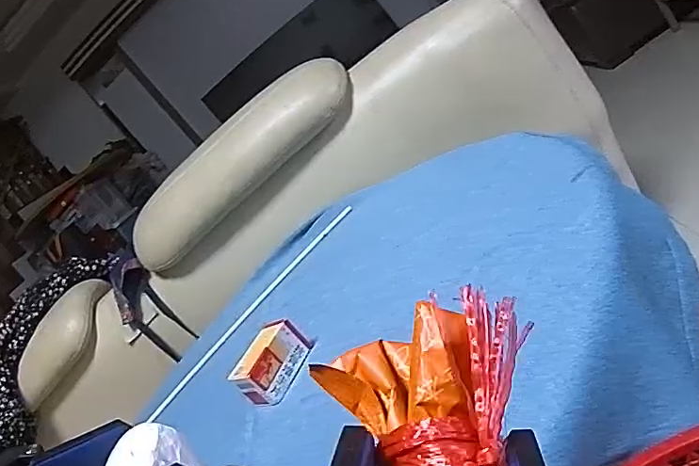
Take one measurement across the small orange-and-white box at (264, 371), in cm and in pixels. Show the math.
Actual size: about 9.1 cm
Opposite edges: (246, 397), (295, 329)
Size in the image = sqrt((295 - 246)^2 + (397 - 329)^2) = 84 px
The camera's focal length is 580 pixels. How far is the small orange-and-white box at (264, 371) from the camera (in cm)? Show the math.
Depth = focal length * actual size / size in the image = 580 * 9.1 / 84 = 62.8 cm
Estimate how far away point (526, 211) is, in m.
0.549
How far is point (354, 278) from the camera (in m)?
0.713
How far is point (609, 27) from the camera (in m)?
2.504
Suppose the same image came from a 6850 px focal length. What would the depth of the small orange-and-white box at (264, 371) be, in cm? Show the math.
Depth = focal length * actual size / size in the image = 6850 * 9.1 / 84 = 742.1 cm
